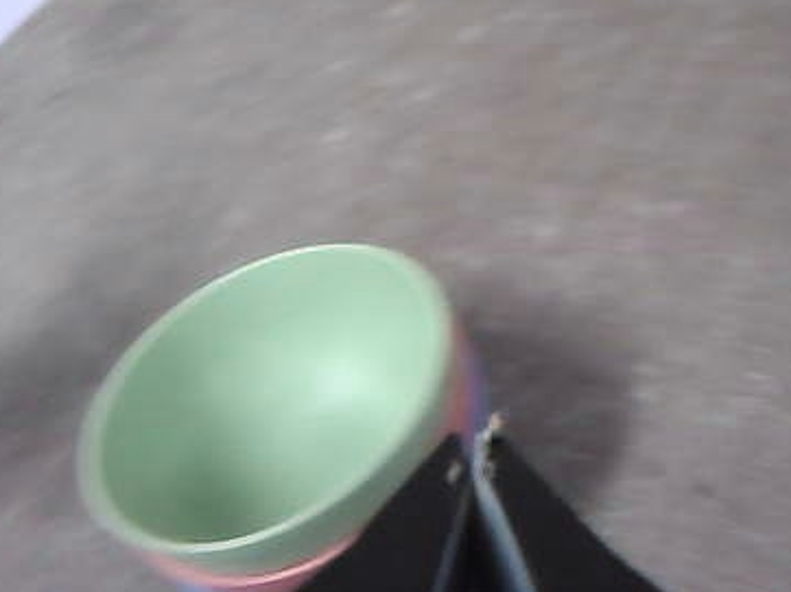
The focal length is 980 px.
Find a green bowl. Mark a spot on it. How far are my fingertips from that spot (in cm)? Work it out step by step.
Where the fingertips would meet: pixel (473, 457), depth ~ 13.4 cm
Green bowl: pixel (250, 433), depth ~ 45.0 cm
Ahead = object depth - fingertip depth = 45.0 - 13.4 = 31.6 cm
Right of the fingertips ~ -10.2 cm
Down from the fingertips ~ 5.0 cm
Distance = sqrt(ahead**2 + right**2 + down**2) = sqrt(31.6**2 + (-10.2)**2 + 5.0**2) = 33.6 cm
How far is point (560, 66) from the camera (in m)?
0.641
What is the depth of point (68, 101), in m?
0.820
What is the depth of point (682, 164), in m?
0.544
